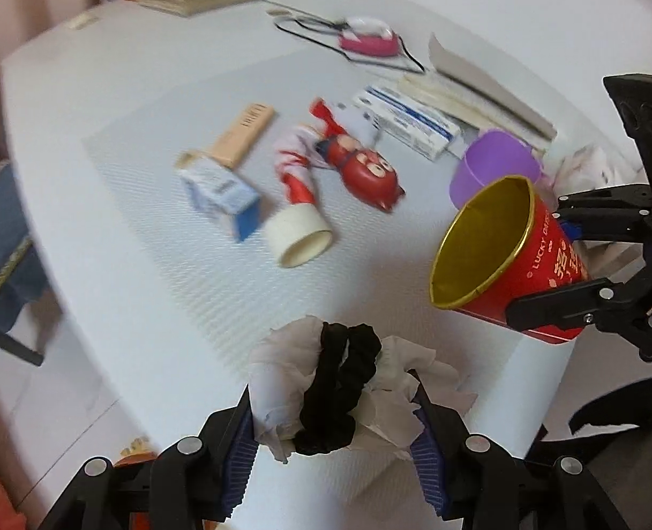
Query: For this image, is the tape roll @ [299, 240] less than 9 centimetres away from the camera? Answer yes or no.
Result: no
Query: Taking the crumpled white tissue @ [280, 366] as the closer one, how much farther is the white table @ [120, 98]? Report lengths in cm. No need to be exact. Don't use digits.
Result: twenty-three centimetres
Query: Quick one: the blue-white carton @ [222, 194] nearer the lens than the purple cup @ [489, 162]? Answer yes or no.
Result: yes
Query: Could you check which is nearer to the camera, the red toy @ [361, 168] or the spot at [293, 400]?
Result: the spot at [293, 400]
Query: Guess how far the tan box @ [243, 138] is from the lens. Report lengths in cm. No need to be exact. Don't use digits.
Result: twenty-seven centimetres
Query: Along the optical axis, what's the offset from the spot at [200, 485] to the spot at [128, 75]? Report lengths in cm. No need to be exact. Don't use digits.
Result: twenty-nine centimetres
Query: From this vantage point, how far off is the spot at [349, 79]? Report lengths in cm. No need to be exact. Don't use digits.
Result: thirty-nine centimetres
